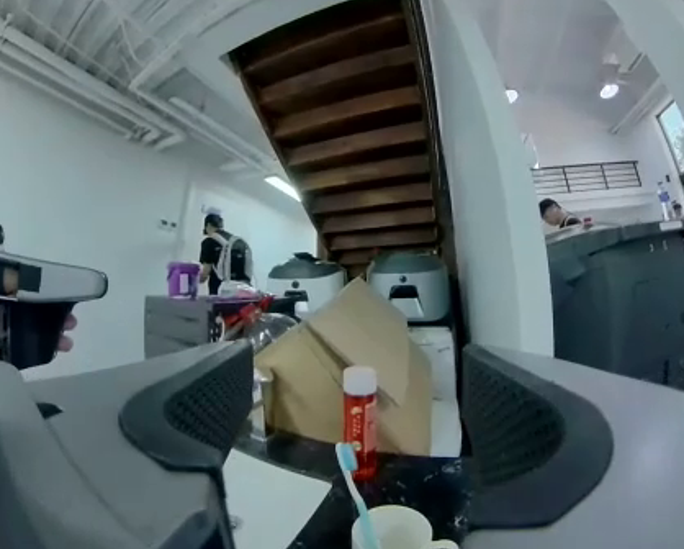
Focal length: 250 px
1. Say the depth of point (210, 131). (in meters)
1.88 meters.
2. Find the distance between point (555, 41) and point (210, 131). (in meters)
5.92 meters.
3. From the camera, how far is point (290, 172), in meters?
1.99 meters.
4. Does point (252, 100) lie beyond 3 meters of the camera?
No.
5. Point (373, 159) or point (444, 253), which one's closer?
Point (373, 159).
